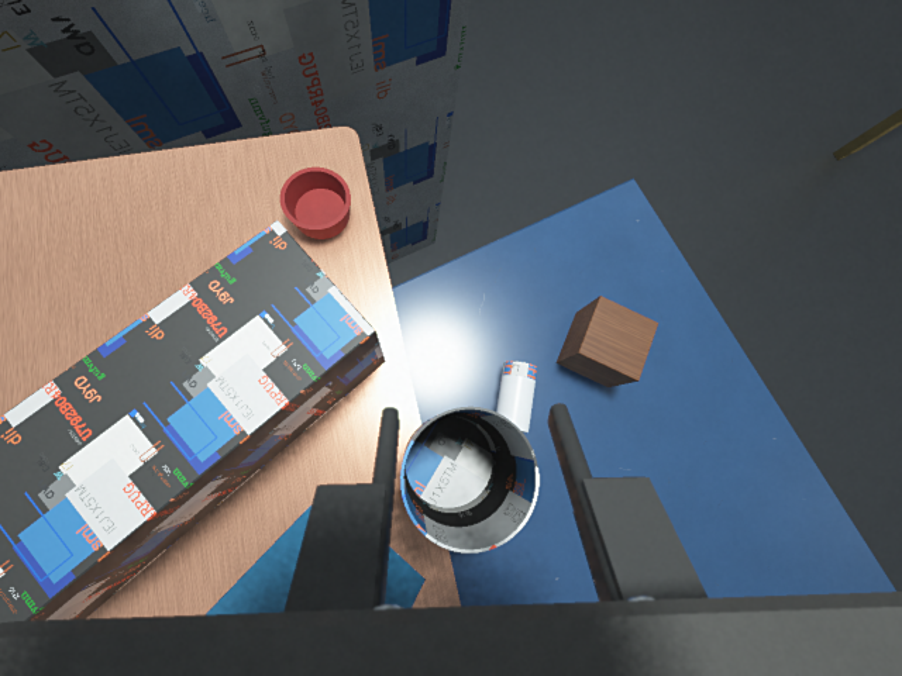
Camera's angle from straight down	14 degrees
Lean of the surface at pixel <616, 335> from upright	90 degrees
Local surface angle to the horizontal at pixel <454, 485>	0 degrees
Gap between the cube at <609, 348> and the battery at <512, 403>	0.021 meters
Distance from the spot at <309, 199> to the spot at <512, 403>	0.232 meters
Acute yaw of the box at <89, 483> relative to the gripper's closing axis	41 degrees
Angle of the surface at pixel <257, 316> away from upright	90 degrees
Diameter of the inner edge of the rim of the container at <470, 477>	0.066 meters
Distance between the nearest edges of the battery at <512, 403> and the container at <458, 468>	0.007 meters
